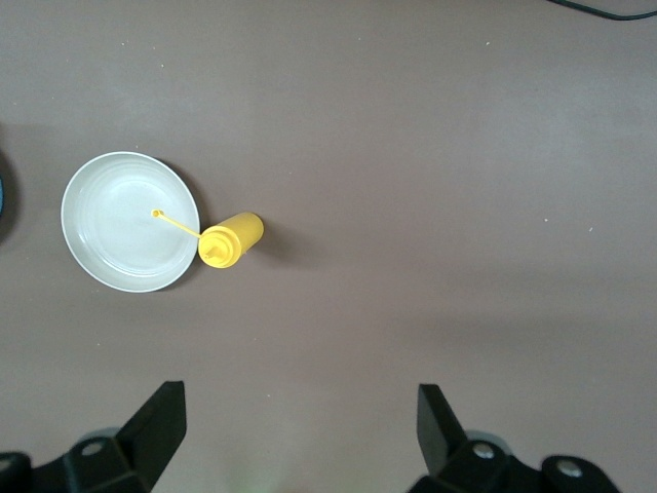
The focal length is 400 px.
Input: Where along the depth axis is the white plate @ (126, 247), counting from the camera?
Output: About 0.574 meters
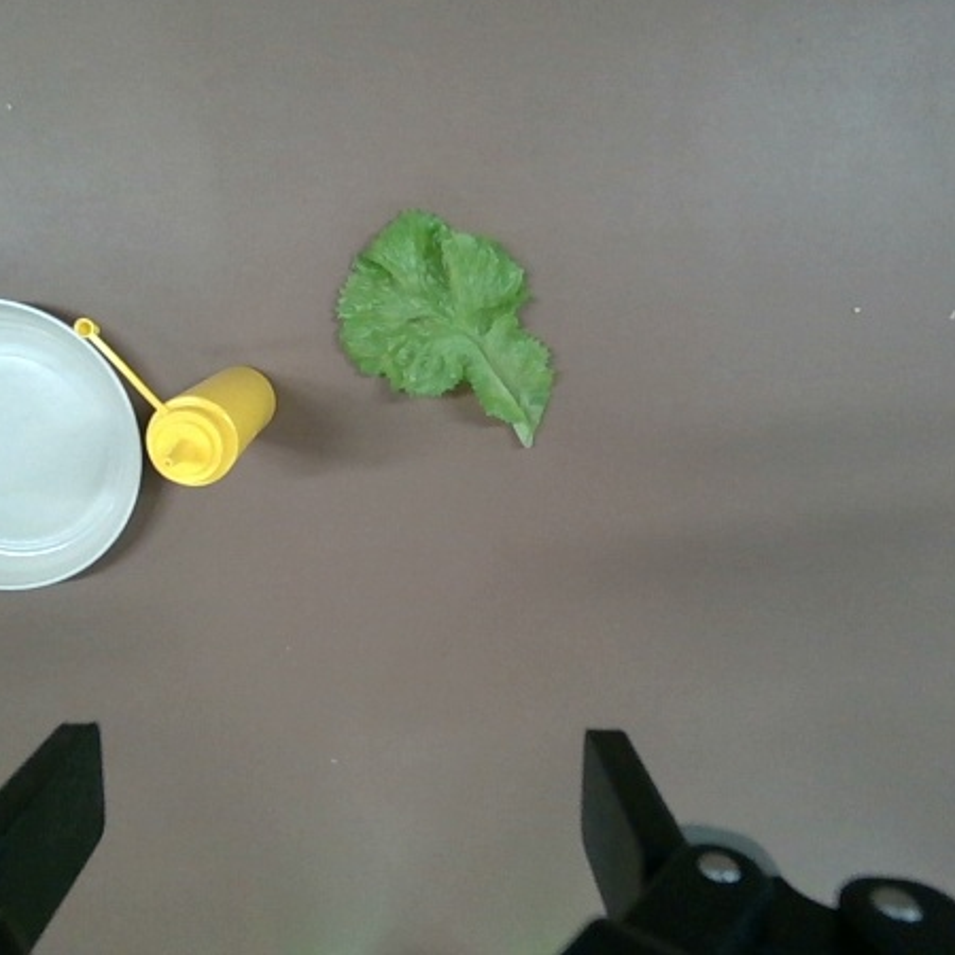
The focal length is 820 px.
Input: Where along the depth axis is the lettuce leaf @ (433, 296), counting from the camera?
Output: About 0.532 meters
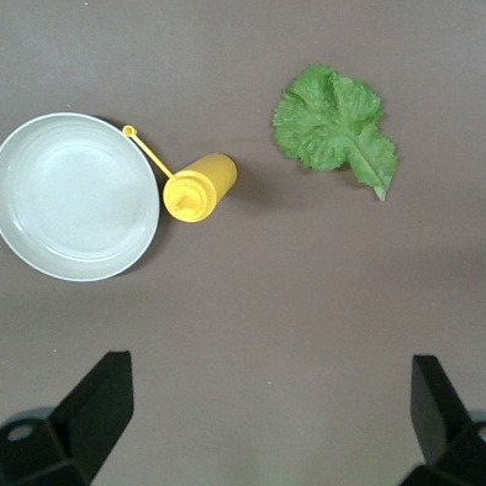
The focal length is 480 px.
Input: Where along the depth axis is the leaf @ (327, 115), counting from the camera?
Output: About 0.537 meters
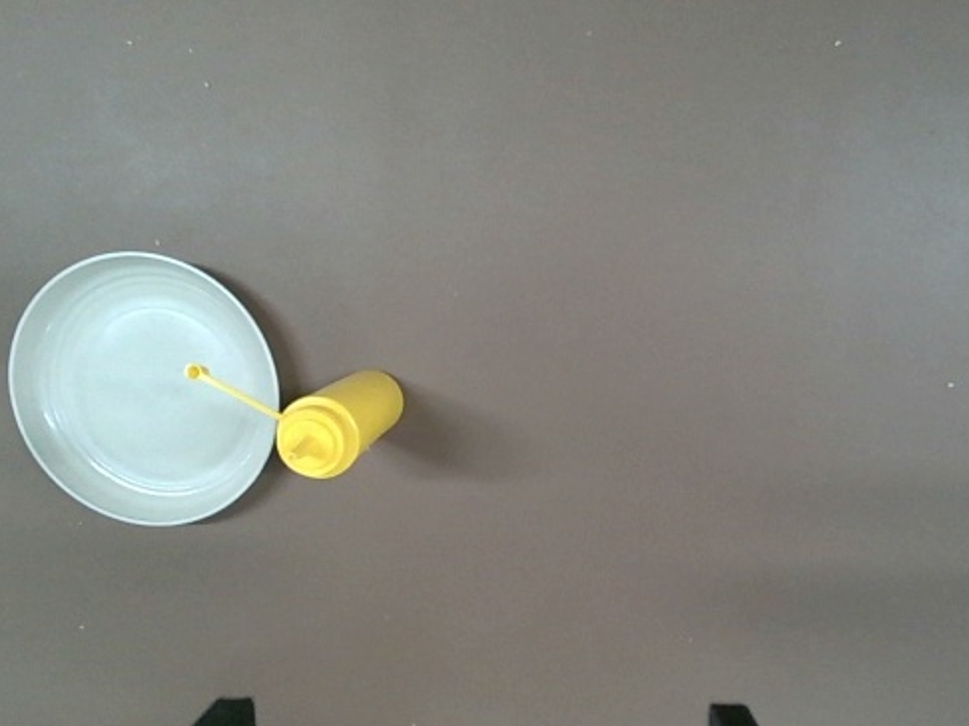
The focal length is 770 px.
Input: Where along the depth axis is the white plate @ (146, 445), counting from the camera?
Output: About 0.574 meters
